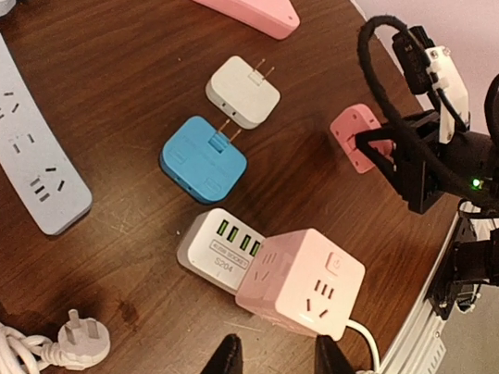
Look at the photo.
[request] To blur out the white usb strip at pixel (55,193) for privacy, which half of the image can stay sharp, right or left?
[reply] Right.
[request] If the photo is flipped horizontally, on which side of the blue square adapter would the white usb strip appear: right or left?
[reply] Right.
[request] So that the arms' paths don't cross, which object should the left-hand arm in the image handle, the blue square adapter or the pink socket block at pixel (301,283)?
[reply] The blue square adapter.
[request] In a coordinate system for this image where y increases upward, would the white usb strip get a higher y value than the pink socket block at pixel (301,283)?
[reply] Yes.
